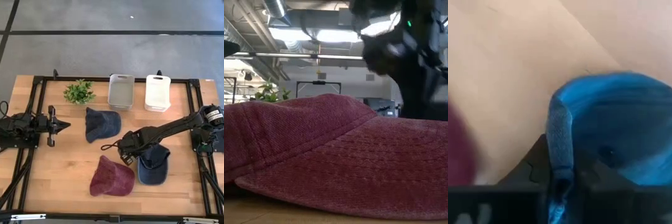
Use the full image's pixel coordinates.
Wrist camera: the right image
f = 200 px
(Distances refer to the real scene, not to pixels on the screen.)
[INFO] the spot at 620,96 ↔ the spot at 582,125 distance: 32 millimeters
[INFO] the spot at 481,116 ↔ the spot at 638,169 distance: 120 millimeters
[INFO] estimated depth of the spot at 582,125: 143 millimeters
[INFO] sensor-to-spot at 638,169 distance: 146 millimeters
[INFO] the spot at 481,116 depth from viewpoint: 152 millimeters
[INFO] the spot at 646,36 z-depth: 139 millimeters
[INFO] the spot at 660,62 camera range: 144 millimeters
